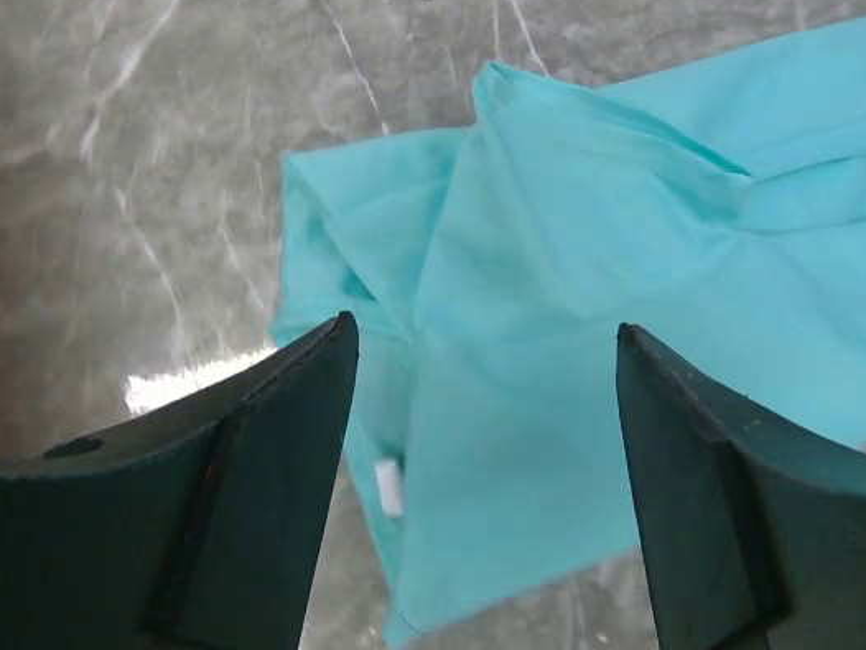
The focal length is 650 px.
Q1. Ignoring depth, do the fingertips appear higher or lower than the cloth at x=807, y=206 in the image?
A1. lower

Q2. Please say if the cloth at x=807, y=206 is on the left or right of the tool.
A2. right

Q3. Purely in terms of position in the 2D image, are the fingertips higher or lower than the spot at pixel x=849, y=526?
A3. higher

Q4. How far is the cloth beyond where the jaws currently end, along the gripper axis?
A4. 19.3 cm

